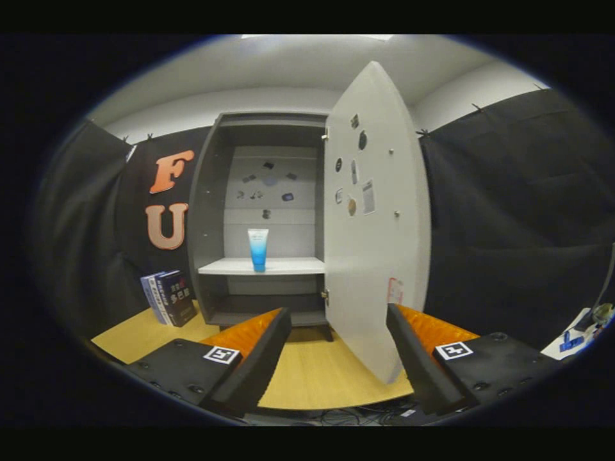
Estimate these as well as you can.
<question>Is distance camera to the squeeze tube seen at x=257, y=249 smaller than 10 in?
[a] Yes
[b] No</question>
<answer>b</answer>
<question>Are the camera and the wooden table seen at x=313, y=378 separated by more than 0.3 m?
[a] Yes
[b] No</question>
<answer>a</answer>
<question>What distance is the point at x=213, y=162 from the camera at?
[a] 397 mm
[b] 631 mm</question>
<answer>b</answer>
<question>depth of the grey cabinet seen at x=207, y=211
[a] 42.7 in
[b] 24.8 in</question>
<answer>b</answer>
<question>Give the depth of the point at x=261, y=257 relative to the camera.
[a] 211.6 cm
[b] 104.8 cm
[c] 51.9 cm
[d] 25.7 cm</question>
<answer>c</answer>
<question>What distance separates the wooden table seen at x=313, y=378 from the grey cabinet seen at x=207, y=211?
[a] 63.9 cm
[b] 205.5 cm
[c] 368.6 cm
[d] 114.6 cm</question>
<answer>a</answer>
